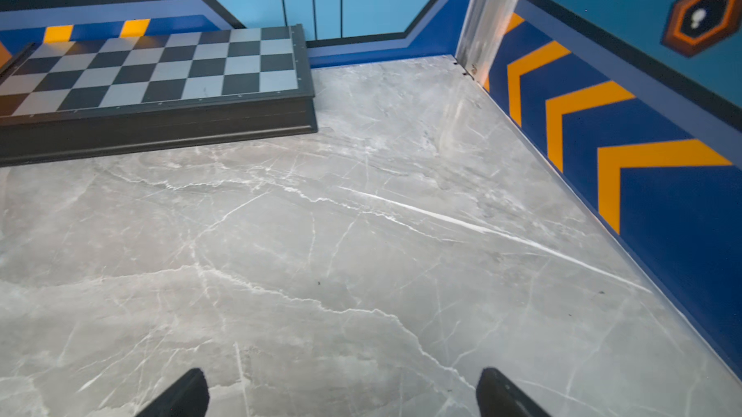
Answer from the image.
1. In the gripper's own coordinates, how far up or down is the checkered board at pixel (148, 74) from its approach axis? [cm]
9.1 cm up
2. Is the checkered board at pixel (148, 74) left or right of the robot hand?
left
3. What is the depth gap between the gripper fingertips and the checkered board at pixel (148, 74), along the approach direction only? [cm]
24.7 cm
